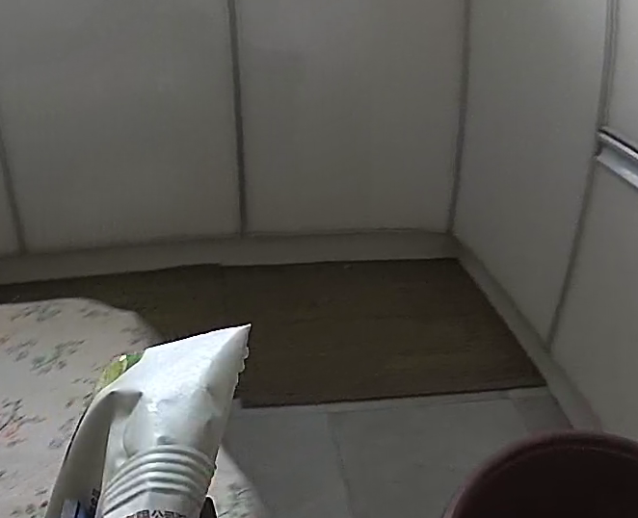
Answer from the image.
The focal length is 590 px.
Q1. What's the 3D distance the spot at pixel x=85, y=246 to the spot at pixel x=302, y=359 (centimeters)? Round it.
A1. 45 cm.

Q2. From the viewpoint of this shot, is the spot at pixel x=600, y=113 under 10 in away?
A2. No.

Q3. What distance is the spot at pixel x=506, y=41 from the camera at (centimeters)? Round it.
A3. 86 cm.

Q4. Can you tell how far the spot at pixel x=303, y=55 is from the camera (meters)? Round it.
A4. 0.94 m.

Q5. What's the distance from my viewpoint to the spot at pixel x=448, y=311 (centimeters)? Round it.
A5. 105 cm.

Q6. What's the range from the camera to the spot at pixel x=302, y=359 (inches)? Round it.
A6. 35 in.

